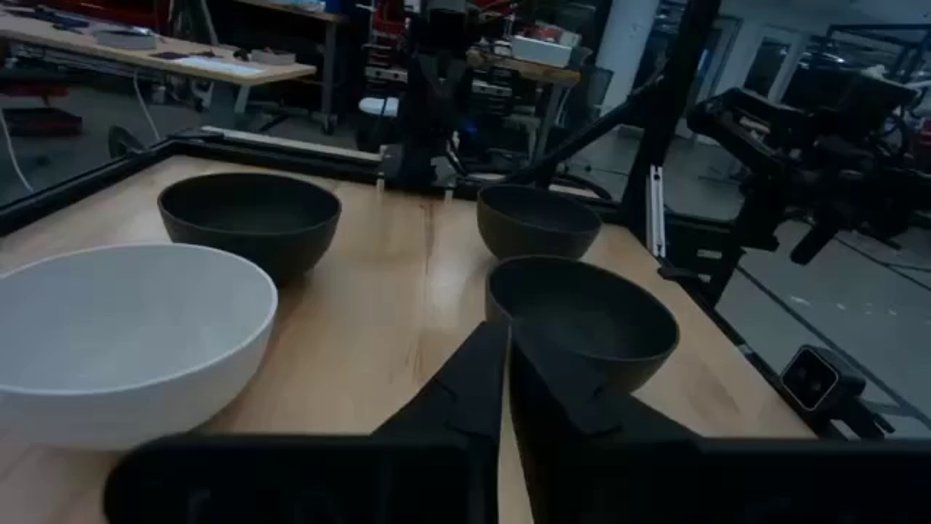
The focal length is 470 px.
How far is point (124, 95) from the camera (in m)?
3.84
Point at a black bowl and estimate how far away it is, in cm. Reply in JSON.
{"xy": [256, 216], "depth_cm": 48.5}
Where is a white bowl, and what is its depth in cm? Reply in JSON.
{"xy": [137, 320], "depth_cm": 30.7}
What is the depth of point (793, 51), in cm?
475.3
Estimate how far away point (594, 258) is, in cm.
65.3
